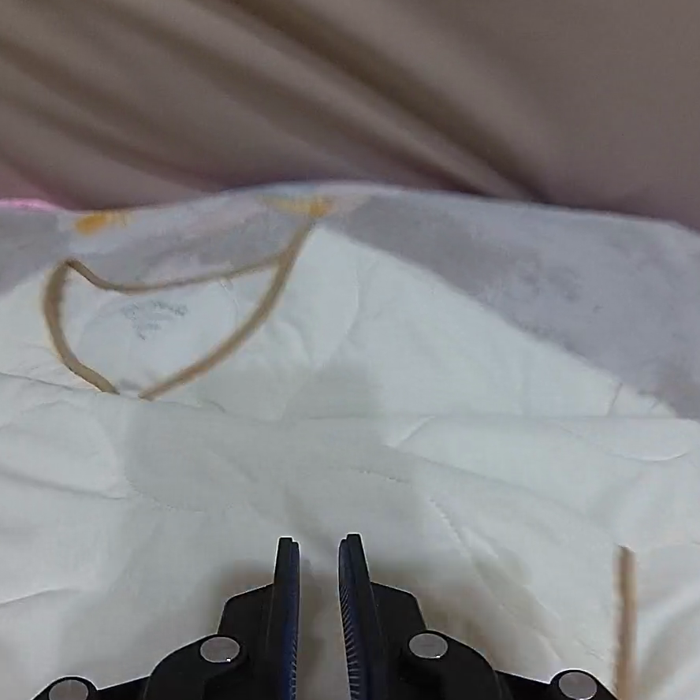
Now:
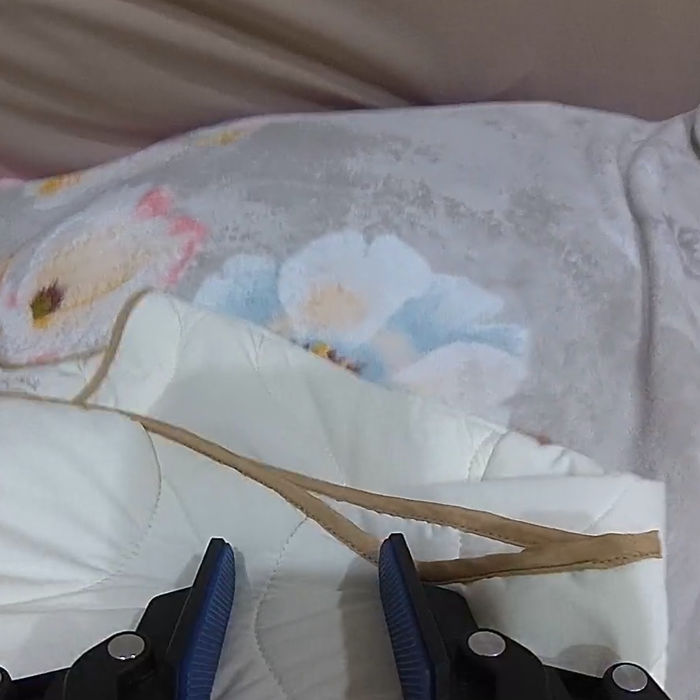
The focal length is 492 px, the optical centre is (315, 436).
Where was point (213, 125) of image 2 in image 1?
[295, 181]
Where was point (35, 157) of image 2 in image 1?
[72, 181]
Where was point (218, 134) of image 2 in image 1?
[308, 200]
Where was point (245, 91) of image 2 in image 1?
[342, 148]
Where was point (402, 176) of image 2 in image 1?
[548, 326]
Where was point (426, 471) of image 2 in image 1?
out of view
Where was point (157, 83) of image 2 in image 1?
[235, 120]
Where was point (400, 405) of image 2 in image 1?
out of view
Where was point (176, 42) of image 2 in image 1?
[269, 75]
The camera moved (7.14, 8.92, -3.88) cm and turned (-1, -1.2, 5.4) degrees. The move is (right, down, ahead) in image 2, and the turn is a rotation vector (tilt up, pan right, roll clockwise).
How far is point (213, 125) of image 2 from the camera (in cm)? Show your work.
Match in image 1: (295, 181)
Lens distortion: too large to triangulate
Depth by eye ≈ 40.4 cm
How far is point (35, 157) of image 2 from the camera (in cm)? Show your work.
Match in image 1: (72, 181)
Lens distortion: too large to triangulate
Depth by eye ≈ 43.1 cm
